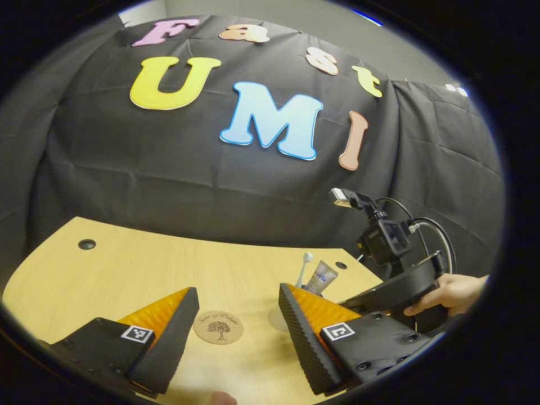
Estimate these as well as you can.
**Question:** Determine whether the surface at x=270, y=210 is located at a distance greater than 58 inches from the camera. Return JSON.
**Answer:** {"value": false}

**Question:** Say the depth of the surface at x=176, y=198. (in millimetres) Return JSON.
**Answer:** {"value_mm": 628}

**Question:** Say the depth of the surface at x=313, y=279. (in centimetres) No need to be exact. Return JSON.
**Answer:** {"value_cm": 33}

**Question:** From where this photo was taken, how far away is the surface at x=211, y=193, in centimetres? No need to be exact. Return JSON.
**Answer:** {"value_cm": 67}

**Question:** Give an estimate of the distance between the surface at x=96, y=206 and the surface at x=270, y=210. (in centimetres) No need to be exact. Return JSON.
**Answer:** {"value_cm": 79}

